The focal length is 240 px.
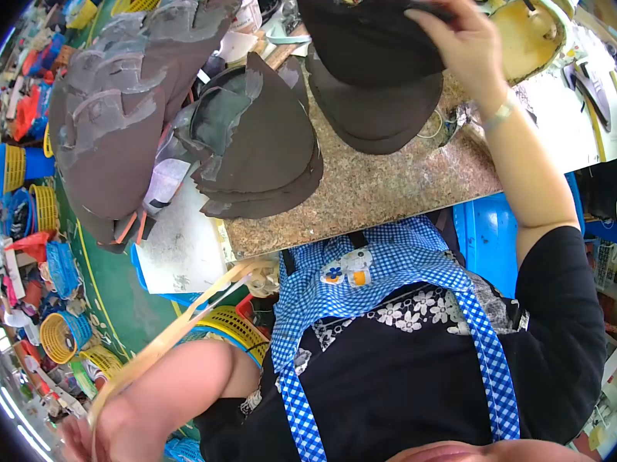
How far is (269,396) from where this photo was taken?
0.18m

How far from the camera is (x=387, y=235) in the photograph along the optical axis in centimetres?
38.6

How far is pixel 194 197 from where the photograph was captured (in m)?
0.35

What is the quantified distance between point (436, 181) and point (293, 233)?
223mm

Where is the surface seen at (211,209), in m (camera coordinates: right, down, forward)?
(-0.152, -0.033, 0.352)

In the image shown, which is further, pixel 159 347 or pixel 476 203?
pixel 476 203

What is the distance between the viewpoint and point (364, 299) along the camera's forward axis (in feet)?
0.74

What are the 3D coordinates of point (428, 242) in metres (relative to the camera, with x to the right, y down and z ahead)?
(0.201, 0.020, 0.366)

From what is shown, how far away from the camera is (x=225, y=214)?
0.35 metres

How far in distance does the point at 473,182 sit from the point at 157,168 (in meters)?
0.48

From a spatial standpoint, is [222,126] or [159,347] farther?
[222,126]

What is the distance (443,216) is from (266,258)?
0.38m

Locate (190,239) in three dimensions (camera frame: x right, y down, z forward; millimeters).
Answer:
(-197, 15, 366)

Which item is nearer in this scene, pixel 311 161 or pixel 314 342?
pixel 314 342

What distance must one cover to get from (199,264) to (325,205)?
0.23m

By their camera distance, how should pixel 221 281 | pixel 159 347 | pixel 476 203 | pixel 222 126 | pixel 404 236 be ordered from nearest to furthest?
pixel 159 347 < pixel 222 126 < pixel 221 281 < pixel 404 236 < pixel 476 203

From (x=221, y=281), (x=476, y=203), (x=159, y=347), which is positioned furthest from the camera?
(x=476, y=203)

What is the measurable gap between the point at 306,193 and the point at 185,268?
0.814 ft

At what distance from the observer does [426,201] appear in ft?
1.03

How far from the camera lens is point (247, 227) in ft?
1.16

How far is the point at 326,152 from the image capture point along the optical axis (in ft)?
1.06

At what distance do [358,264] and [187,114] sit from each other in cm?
32.4

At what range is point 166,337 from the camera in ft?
0.69
